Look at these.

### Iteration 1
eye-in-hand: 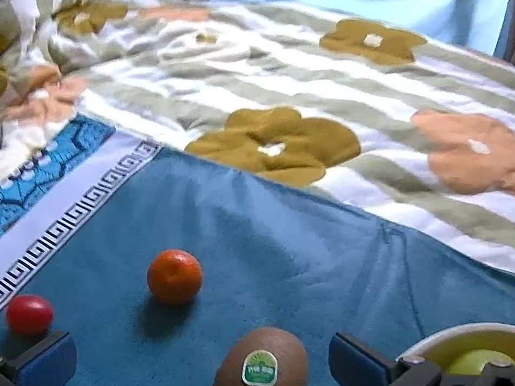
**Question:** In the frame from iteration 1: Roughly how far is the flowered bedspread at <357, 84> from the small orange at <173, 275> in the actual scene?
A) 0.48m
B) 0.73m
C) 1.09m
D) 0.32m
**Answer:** B) 0.73m


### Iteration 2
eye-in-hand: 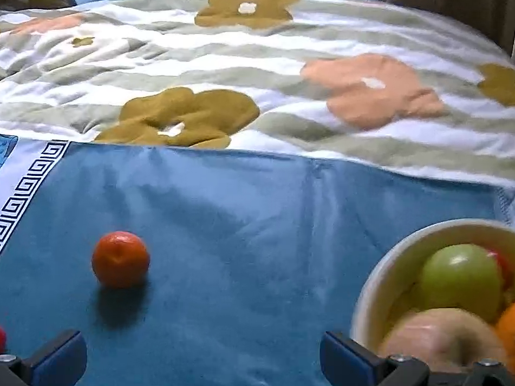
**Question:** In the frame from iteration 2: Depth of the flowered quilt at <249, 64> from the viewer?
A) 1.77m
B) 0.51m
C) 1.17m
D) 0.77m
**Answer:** D) 0.77m

